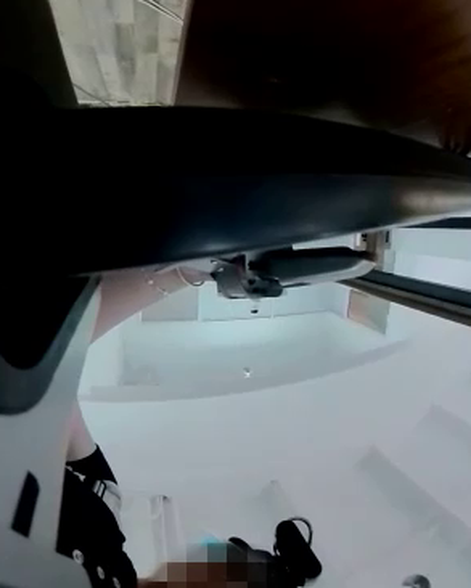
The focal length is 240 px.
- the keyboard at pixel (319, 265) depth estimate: 0.18 m
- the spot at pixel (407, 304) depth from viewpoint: 0.64 m
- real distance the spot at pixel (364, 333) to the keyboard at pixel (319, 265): 4.32 m
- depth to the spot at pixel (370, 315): 3.91 m
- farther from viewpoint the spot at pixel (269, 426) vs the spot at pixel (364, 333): the spot at pixel (364, 333)
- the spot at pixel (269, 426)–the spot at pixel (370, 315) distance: 2.66 m
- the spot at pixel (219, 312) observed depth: 4.08 m
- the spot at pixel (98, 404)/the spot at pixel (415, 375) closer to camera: the spot at pixel (98, 404)
